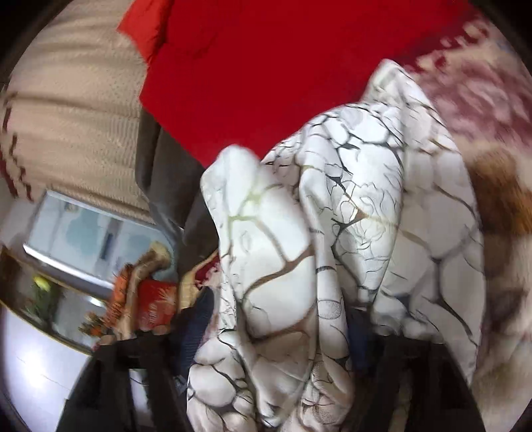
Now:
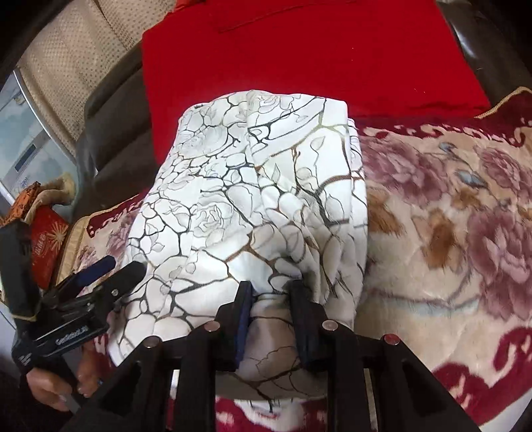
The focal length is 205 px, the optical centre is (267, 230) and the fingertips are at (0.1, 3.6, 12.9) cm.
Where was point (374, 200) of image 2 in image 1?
[503, 177]
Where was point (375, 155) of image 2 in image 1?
[457, 92]
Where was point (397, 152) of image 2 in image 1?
[472, 76]
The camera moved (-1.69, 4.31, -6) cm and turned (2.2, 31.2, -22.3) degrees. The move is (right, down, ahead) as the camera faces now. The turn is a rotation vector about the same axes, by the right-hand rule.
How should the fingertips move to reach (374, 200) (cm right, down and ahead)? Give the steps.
In image 1: (503, 177)
Lens distortion: too large to triangulate
Estimated depth ~ 17.7 cm
Right of the camera ~ 10.4 cm
Down from the camera ~ -2.9 cm
From the fingertips = (right, down, depth) - fingertips = (10.4, -2.9, 17.7) - (0.1, 3.6, 12.9) = (10.3, -6.5, 4.8) cm
Between the fingers? no
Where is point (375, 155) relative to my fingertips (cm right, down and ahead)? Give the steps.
In image 1: (457, 92)
Lens distortion: too large to triangulate
Estimated depth ~ 22.6 cm
Right of the camera ~ 14.0 cm
Down from the camera ~ -9.9 cm
From the fingertips = (right, down, depth) - fingertips = (14.0, -9.9, 22.6) - (0.1, 3.6, 12.9) = (13.9, -13.5, 9.7) cm
Between the fingers? no
